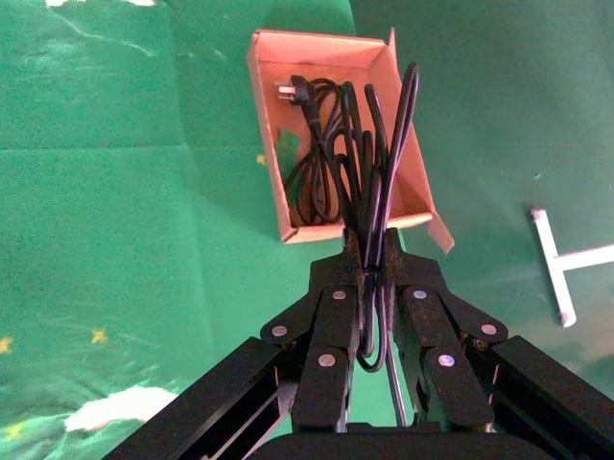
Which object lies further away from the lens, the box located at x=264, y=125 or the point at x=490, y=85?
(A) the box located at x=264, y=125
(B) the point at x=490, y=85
(B) the point at x=490, y=85

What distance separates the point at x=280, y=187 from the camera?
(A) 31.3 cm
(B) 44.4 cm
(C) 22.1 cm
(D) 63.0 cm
(B) 44.4 cm

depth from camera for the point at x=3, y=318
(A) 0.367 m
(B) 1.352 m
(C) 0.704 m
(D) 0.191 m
(A) 0.367 m

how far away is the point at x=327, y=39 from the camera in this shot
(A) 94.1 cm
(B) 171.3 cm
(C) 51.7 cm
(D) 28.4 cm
(C) 51.7 cm

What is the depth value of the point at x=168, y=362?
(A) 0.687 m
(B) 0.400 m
(B) 0.400 m

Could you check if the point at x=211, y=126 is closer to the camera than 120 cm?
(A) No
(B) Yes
(B) Yes

